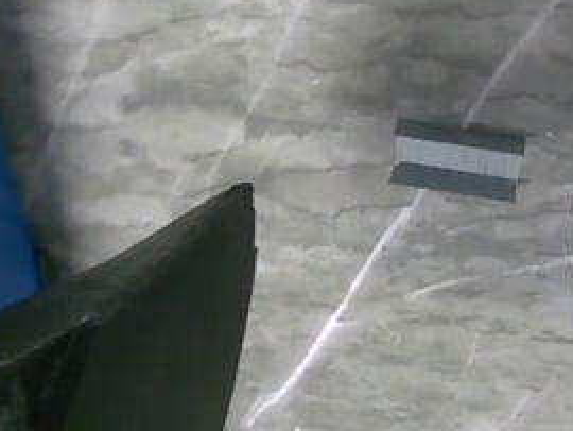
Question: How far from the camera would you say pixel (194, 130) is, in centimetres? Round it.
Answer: 19

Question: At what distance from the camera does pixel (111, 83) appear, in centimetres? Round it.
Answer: 18

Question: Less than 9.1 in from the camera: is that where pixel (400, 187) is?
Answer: yes

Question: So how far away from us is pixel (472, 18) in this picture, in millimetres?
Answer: 149

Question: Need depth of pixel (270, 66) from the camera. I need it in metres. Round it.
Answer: 0.17

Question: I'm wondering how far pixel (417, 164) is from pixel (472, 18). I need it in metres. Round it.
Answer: 0.04

